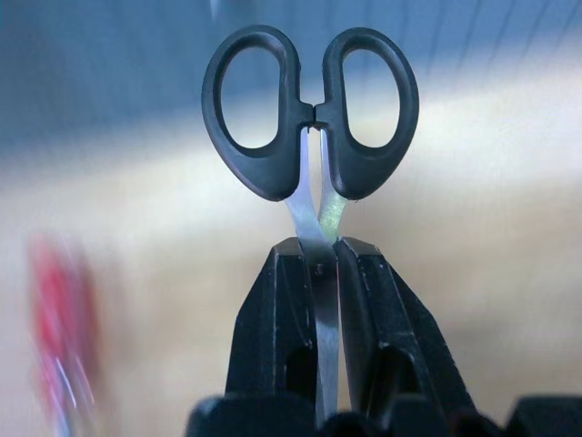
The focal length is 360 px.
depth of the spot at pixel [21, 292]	21.9 cm.
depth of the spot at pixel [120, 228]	23.2 cm.
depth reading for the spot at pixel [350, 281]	8.1 cm.
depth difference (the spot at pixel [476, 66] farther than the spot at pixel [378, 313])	18.1 cm.
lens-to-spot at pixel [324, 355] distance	9.1 cm.
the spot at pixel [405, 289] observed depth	7.5 cm.
